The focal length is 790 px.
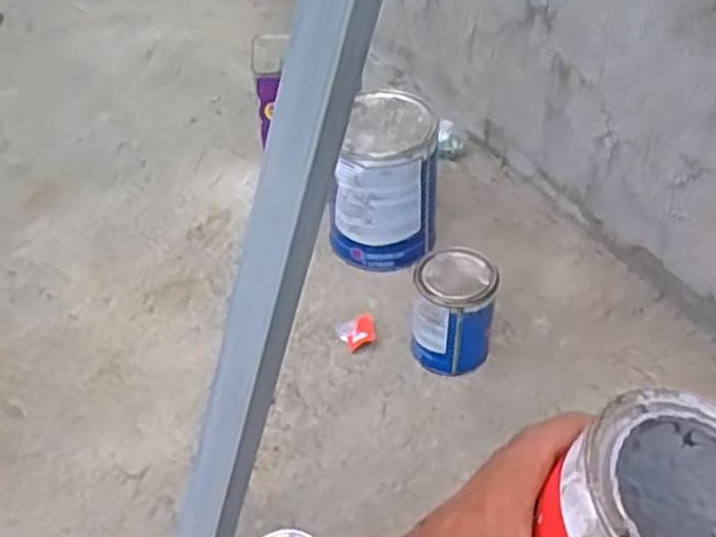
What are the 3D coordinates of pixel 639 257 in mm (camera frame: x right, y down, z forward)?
(408, -16, 1127)

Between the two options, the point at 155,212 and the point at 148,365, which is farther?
the point at 155,212

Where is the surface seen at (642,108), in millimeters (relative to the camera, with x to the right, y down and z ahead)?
(363, -204, 994)

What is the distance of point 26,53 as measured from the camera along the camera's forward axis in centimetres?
153.3

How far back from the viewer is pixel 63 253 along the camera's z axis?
1187 millimetres

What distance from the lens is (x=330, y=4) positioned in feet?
1.573

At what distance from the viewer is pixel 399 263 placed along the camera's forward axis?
3.766 ft

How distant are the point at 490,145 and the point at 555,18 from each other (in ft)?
0.909

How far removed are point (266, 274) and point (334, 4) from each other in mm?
196

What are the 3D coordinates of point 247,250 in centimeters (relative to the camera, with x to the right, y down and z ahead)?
(-8.1, -1.3, 58.7)

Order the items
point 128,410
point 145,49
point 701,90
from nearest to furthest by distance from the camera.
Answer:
1. point 701,90
2. point 128,410
3. point 145,49

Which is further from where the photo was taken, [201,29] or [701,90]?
[201,29]

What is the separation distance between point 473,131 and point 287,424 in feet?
1.996

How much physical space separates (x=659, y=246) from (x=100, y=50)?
3.604 feet

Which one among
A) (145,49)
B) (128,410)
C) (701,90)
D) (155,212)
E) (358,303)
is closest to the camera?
(701,90)

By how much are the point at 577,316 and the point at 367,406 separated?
323mm

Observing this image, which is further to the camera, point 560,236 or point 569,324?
point 560,236

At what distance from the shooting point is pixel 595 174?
3.669 feet

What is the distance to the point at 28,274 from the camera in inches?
45.48

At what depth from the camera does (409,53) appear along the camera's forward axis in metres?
1.431

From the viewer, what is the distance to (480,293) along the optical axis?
3.113 feet

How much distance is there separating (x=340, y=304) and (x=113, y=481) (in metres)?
0.368

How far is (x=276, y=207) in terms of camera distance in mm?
556
